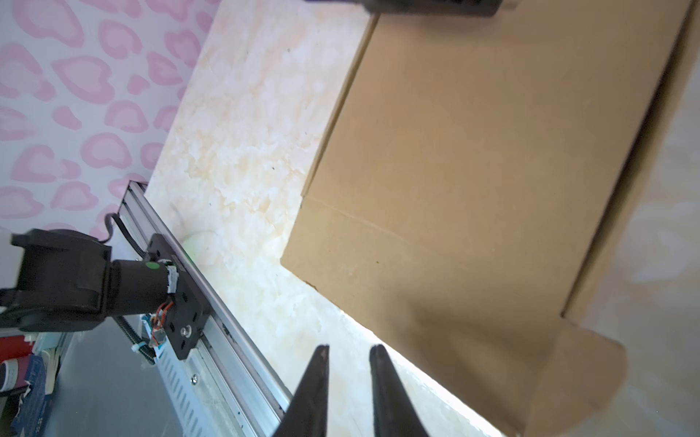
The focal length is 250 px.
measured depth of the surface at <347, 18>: 26 cm
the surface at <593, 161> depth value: 9 cm
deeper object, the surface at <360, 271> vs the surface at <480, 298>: the surface at <360, 271>
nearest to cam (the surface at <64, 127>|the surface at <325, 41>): the surface at <325, 41>
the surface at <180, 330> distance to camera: 30 cm
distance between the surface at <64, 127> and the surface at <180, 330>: 43 cm
